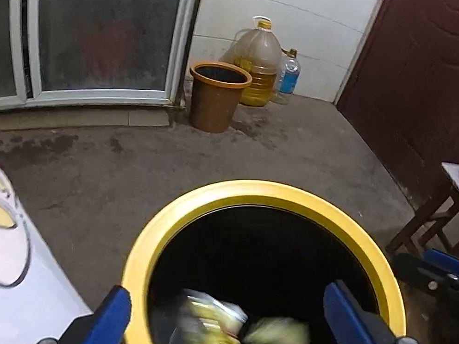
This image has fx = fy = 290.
- the brown bucket span across: 21 cm.
- the brown bucket or the yellow-rimmed black trash bin farther away: The brown bucket.
- depth of the pale yellow crumpled leaf: 33 cm.
